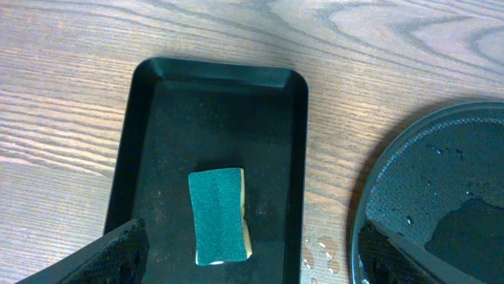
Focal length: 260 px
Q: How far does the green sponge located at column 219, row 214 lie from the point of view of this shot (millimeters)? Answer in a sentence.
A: Looking through the camera, the green sponge located at column 219, row 214 is about 247 mm away.
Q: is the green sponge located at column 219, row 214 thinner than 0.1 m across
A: yes
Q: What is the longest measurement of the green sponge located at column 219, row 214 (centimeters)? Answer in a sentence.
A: The object referred to as the green sponge located at column 219, row 214 is roughly 8.9 cm long.
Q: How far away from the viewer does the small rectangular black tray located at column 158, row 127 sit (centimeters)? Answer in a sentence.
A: The distance between the lens and the small rectangular black tray located at column 158, row 127 is 29.9 cm.
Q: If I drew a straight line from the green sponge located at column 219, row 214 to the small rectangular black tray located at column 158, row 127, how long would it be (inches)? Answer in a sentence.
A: The Euclidean distance from the green sponge located at column 219, row 214 to the small rectangular black tray located at column 158, row 127 measures 5.0 in.
